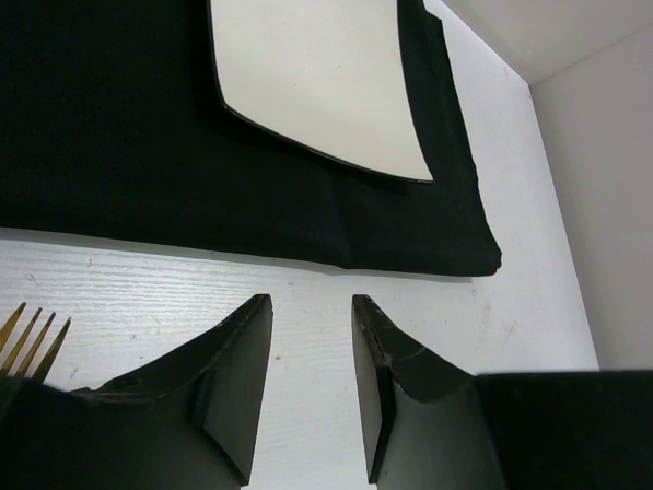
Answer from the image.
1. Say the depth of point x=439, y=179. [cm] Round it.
43 cm.
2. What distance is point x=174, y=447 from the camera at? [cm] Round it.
6 cm.
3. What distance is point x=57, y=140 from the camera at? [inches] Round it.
8 in.
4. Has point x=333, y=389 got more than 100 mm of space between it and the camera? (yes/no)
Yes.
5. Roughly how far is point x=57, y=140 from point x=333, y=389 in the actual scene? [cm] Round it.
21 cm.
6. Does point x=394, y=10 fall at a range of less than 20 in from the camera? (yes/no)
Yes.
